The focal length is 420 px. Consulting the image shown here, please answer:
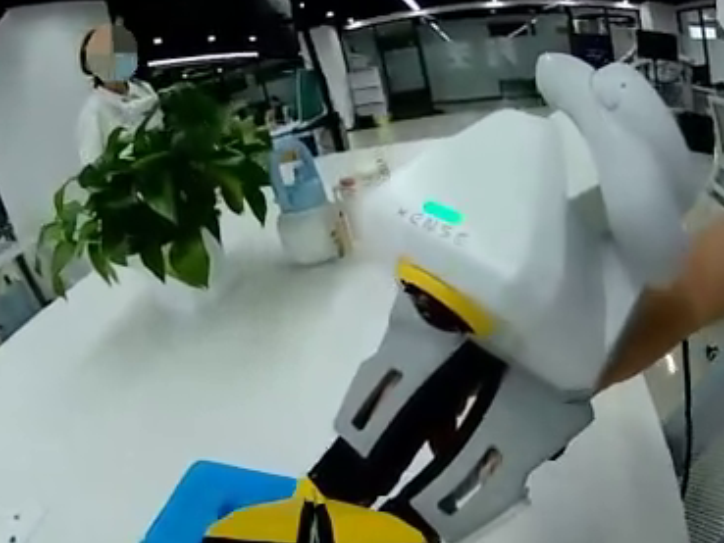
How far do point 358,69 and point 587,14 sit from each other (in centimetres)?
316.2

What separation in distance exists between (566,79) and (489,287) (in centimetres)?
5.6

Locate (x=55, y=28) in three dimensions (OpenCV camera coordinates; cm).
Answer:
(-224.2, -192.7, 208.8)

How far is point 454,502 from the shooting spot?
12.2cm

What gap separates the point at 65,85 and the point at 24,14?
0.73 meters

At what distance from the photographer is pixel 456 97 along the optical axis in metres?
5.21

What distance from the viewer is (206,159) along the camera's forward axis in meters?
0.52

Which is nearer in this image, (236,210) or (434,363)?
(434,363)

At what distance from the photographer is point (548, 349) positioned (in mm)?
83

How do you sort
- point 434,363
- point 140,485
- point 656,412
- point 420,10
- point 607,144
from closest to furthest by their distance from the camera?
1. point 607,144
2. point 434,363
3. point 656,412
4. point 140,485
5. point 420,10

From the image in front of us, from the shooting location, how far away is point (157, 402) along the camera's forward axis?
1.447ft

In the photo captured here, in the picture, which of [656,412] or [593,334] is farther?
[656,412]

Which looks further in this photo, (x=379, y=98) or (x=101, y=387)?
(x=379, y=98)

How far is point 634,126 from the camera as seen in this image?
0.07m

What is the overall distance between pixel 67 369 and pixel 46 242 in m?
0.22

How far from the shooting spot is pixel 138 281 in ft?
2.67

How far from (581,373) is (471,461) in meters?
0.06

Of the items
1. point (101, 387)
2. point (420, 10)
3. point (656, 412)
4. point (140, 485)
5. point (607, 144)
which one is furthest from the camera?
point (420, 10)

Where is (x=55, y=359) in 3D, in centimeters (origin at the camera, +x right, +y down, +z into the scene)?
(-54.6, 15.5, 58.1)

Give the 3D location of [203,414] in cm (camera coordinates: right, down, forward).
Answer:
(-17.3, 15.8, 41.2)

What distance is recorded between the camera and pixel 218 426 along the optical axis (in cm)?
39.3

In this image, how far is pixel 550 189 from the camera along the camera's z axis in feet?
0.26

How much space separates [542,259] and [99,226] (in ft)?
1.95
